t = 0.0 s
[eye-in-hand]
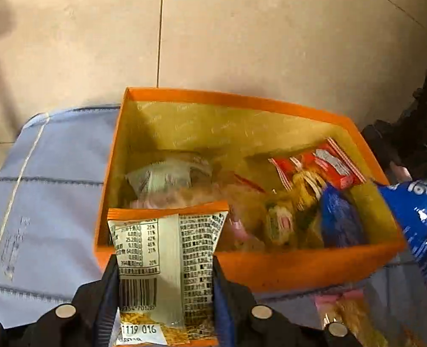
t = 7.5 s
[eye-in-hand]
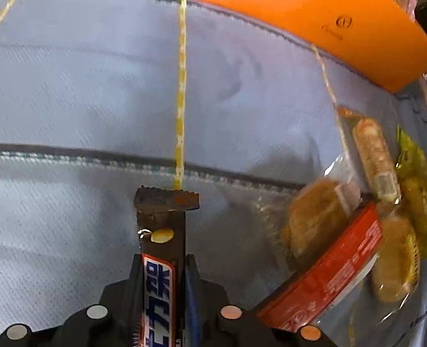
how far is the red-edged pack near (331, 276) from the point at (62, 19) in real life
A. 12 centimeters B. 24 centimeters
B. 24 centimeters

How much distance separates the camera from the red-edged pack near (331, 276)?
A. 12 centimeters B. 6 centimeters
A. 12 centimeters

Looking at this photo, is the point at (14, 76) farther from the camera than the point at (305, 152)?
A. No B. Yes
A. No

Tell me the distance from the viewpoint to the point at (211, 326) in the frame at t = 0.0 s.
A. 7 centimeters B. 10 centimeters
B. 10 centimeters

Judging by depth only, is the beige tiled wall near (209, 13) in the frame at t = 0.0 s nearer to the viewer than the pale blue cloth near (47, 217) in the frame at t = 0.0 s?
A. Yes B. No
B. No

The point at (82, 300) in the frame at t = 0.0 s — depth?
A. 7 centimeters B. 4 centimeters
A. 7 centimeters

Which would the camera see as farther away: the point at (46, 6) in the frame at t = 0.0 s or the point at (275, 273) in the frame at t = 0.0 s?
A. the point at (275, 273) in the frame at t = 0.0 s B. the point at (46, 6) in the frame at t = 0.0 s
B. the point at (46, 6) in the frame at t = 0.0 s

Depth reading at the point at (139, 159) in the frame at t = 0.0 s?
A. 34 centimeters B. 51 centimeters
A. 34 centimeters

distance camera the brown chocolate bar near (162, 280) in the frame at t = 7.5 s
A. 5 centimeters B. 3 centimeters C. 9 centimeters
C. 9 centimeters

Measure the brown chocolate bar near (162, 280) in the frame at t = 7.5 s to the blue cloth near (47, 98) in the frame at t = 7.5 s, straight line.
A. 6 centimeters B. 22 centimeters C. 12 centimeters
C. 12 centimeters

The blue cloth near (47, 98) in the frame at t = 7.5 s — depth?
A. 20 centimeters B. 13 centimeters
B. 13 centimeters

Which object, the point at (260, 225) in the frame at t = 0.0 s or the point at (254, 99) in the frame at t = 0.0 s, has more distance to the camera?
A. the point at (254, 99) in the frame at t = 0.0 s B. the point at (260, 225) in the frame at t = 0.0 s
A. the point at (254, 99) in the frame at t = 0.0 s

